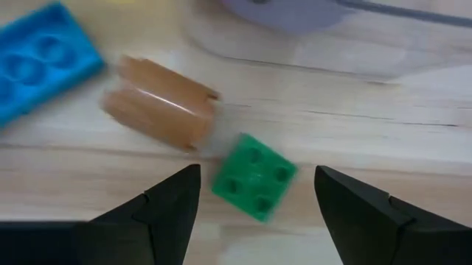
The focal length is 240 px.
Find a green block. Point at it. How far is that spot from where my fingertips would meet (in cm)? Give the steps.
Where the fingertips would meet: at (259, 174), depth ≈ 10.9 cm
Green block: at (254, 176), depth ≈ 10.5 cm
Ahead = object depth − fingertip depth = 10.5 − 10.9 = -0.4 cm
Right of the fingertips ≈ -0.2 cm
Down from the fingertips ≈ 0.0 cm
Straight-line distance = √(ahead² + right² + down²) = √((-0.4)² + (-0.2)² + 0.0²) = 0.4 cm
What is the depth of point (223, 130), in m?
0.128
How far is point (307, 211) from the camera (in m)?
0.133
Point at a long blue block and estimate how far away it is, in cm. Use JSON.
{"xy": [51, 59], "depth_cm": 10.7}
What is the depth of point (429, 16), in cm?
14.4
